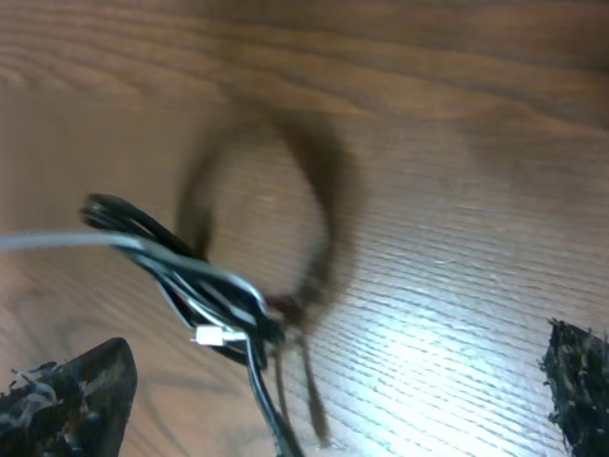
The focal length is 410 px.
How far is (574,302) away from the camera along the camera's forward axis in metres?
0.162

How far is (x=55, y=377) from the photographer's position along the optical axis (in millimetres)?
76

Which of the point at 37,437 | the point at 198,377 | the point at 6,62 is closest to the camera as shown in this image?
the point at 37,437

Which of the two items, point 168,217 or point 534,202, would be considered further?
point 168,217

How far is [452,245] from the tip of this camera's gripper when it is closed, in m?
0.116

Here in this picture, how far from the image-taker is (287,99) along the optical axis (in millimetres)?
233

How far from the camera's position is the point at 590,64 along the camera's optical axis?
15.4 cm

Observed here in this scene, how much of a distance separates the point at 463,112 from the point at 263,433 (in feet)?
0.723

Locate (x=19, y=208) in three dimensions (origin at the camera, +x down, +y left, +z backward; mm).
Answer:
(-19, 275, -413)

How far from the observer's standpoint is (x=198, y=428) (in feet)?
0.962

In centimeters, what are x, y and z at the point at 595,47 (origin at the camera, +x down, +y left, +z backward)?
(-7.1, -11.4, -15.2)

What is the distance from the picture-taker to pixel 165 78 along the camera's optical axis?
287mm

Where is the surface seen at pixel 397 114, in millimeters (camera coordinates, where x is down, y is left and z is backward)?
(-55, -46, -198)

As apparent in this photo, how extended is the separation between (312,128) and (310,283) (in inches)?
3.38

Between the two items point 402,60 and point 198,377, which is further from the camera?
point 198,377

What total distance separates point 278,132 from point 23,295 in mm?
343

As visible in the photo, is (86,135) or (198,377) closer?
(198,377)

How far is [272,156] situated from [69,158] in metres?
0.216

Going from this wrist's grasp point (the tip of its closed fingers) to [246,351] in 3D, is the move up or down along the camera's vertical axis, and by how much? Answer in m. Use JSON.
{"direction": "down", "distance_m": 0.033}

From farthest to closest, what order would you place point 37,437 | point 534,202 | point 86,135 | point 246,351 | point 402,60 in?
point 86,135, point 246,351, point 402,60, point 534,202, point 37,437

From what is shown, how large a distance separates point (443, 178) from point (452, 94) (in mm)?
38

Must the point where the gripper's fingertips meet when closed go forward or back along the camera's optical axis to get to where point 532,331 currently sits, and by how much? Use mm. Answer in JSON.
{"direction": "forward", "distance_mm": 77}

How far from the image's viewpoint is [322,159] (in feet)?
0.731

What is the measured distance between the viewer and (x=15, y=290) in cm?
42.9

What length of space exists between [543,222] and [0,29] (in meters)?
0.498

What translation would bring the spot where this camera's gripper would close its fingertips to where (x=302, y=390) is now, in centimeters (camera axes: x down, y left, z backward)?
(6.0, 0.6, -14.6)

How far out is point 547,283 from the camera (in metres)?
0.167
